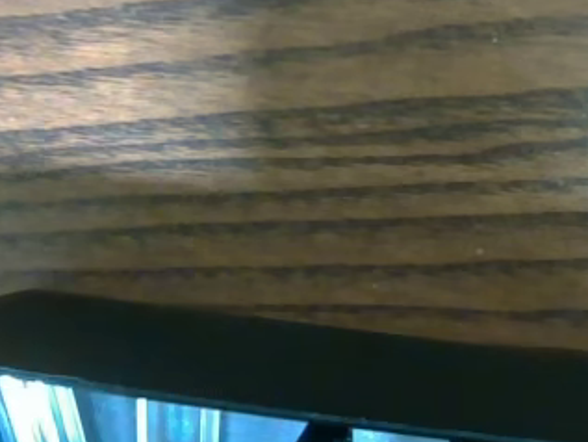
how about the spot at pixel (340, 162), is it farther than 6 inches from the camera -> no
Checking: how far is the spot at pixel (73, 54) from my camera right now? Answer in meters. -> 0.129 meters
